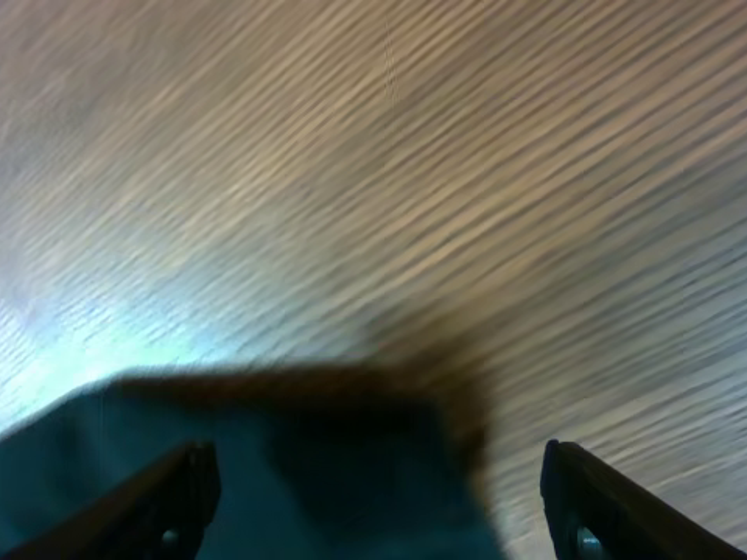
Operator: How distant is the dark fabric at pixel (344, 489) from the gripper fingertips (cm)?
Robot: Around 3.8 cm
